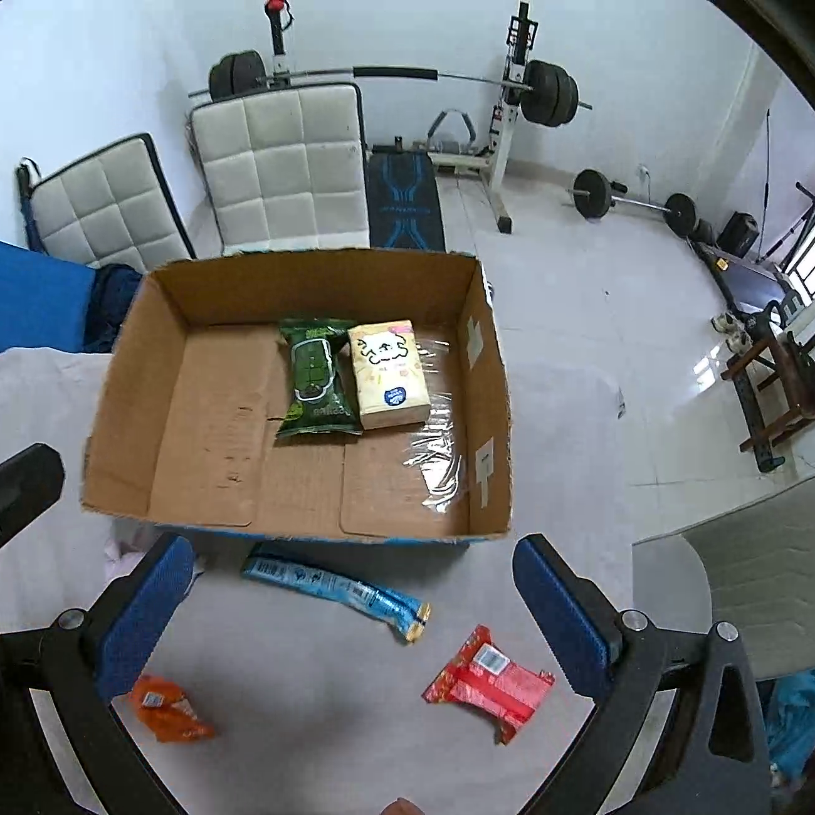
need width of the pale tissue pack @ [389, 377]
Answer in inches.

2.4in

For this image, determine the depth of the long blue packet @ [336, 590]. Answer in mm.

307mm

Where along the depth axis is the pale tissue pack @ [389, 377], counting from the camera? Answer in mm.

335mm

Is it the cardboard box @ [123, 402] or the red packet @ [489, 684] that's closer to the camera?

the red packet

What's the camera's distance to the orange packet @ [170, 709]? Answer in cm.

24.9cm

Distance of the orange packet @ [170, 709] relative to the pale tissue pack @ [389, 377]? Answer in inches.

14.4in

